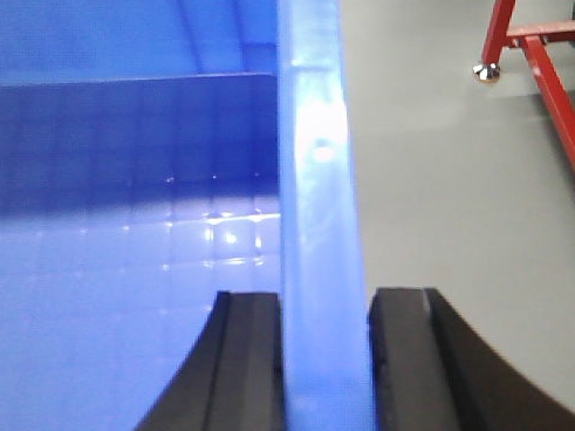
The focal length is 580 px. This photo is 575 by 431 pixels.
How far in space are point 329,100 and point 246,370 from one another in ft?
0.21

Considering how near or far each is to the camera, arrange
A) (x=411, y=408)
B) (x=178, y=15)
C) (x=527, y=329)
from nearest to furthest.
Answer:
(x=411, y=408) < (x=178, y=15) < (x=527, y=329)

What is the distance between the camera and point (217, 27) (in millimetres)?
280

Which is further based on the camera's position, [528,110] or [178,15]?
[528,110]

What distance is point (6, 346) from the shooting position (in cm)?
27.8

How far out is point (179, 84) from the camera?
0.30 meters

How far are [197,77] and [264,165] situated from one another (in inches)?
2.26

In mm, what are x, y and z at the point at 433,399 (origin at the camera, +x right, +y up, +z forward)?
(22, -27, 87)

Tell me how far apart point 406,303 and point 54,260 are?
22.1 centimetres

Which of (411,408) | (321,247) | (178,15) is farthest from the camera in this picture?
(178,15)

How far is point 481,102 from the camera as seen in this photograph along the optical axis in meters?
1.55

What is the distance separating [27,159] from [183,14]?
0.370 feet

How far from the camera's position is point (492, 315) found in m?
1.26

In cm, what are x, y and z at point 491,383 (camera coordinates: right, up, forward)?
(2.8, -2.3, 8.2)

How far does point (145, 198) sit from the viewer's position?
285 mm

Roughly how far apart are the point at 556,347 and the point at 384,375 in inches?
49.57

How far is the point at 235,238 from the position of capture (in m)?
0.29

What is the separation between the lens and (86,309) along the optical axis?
0.27 metres

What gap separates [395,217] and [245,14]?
3.835 feet

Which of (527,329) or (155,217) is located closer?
(155,217)

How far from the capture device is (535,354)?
1.21 meters

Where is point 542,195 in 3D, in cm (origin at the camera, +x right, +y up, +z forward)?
(62.4, 4.9, 138.9)

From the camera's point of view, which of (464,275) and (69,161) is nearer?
(69,161)
